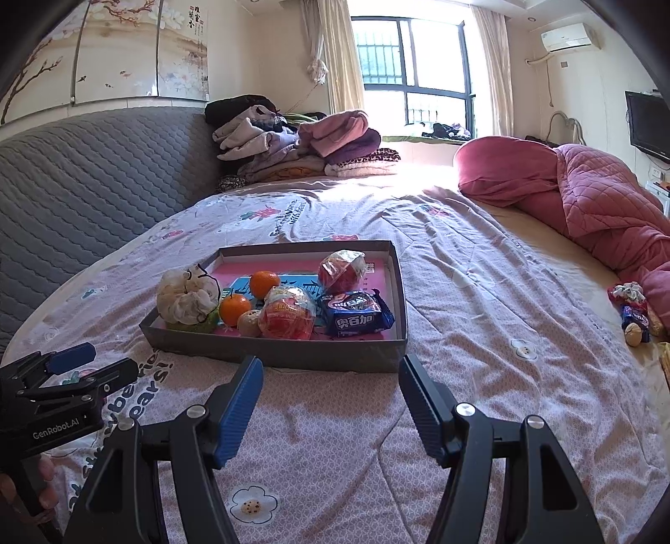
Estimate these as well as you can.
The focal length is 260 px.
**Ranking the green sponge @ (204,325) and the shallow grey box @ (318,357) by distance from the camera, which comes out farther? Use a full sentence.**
Between the green sponge @ (204,325) and the shallow grey box @ (318,357), the more distant from the lens is the green sponge.

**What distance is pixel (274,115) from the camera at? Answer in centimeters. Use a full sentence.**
From the lens, pixel (274,115) is about 123.6 centimeters away.

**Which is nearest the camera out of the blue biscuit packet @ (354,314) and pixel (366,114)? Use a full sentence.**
In this photo, of the blue biscuit packet @ (354,314) and pixel (366,114), the one closer to the camera is the blue biscuit packet @ (354,314).

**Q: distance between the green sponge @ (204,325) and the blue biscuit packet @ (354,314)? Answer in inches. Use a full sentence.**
The green sponge @ (204,325) and the blue biscuit packet @ (354,314) sit about 6.3 inches from each other.

